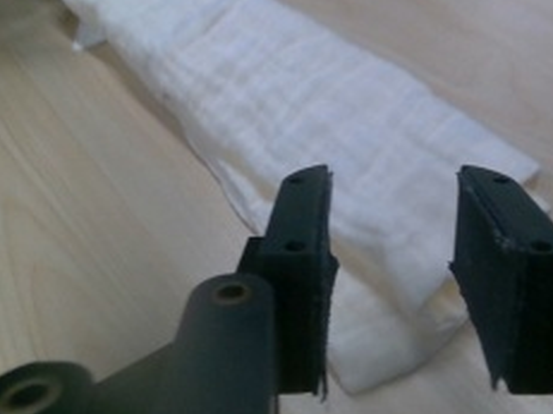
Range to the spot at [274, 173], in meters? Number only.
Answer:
0.182
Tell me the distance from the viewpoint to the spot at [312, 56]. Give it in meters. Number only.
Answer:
0.208
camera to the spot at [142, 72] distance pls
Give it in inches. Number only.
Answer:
9.6
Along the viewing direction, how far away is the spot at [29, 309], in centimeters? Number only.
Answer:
19.1
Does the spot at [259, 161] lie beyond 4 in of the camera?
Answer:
Yep
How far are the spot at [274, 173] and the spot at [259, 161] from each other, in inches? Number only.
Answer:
0.3
